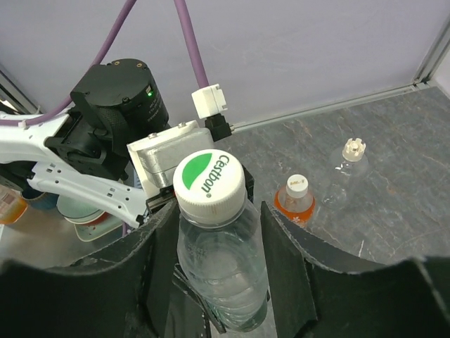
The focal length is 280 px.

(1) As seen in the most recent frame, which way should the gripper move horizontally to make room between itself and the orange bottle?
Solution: left
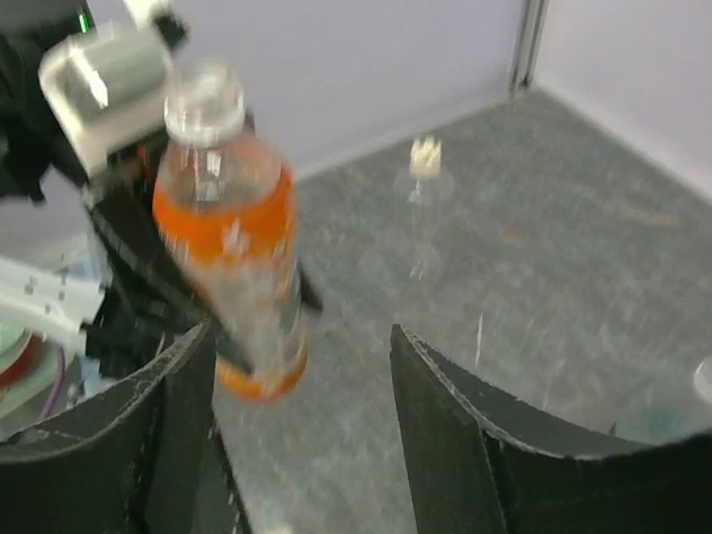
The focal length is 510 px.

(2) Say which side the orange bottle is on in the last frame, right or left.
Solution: left
